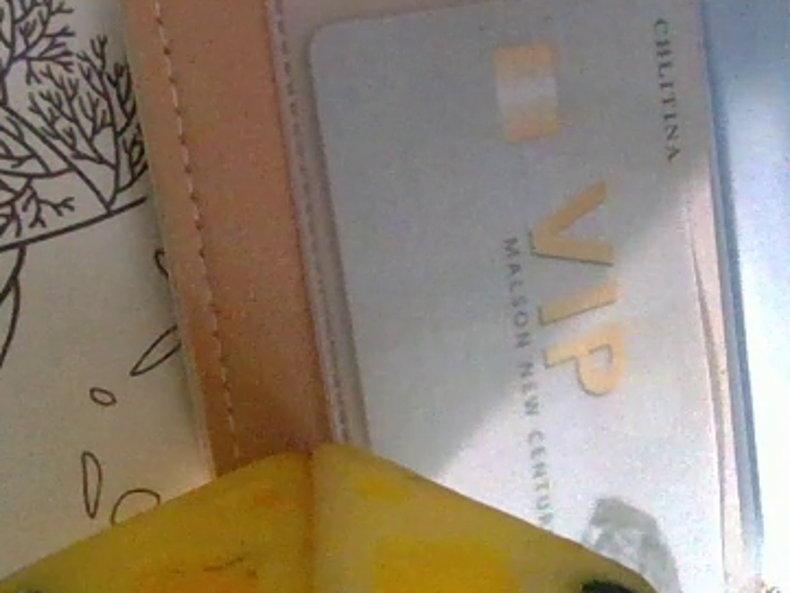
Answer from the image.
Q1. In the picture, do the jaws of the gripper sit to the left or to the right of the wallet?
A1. Left

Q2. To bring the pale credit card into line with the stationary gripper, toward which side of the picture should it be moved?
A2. Left

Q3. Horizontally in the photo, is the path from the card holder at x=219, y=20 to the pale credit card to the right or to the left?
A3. Right

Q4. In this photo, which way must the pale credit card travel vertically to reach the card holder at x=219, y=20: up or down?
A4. Up

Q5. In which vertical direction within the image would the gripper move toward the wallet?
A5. Up

